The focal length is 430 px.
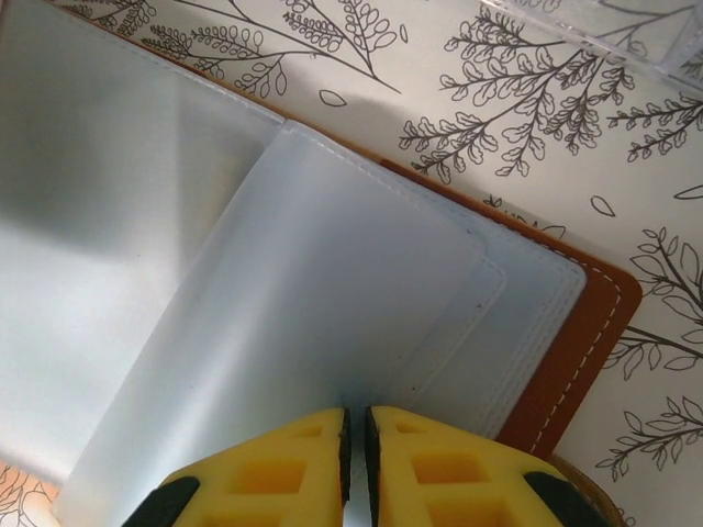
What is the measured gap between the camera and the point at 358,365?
0.091 m

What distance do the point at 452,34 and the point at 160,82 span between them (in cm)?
6.4

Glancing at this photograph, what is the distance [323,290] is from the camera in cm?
8.9

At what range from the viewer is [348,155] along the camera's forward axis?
0.089m

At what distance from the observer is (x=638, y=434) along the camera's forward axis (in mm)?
89

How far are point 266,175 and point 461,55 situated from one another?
4.8cm

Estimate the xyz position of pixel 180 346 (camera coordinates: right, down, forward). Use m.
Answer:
(-0.039, 0.019, 0.097)

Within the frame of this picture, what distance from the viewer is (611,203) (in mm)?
86

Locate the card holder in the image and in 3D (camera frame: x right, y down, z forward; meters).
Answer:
[582, 351], at (0.047, 0.018, 0.088)

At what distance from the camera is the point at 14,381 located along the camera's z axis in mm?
105

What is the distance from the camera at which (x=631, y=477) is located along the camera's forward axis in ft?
0.295

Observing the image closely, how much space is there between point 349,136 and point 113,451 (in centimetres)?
9.4

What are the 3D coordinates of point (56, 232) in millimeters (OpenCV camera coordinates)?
(-70, -7, 99)

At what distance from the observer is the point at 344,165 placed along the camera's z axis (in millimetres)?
88

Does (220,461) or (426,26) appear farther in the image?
(426,26)

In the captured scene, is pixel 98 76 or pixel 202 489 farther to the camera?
pixel 98 76

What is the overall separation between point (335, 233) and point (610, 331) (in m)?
0.060
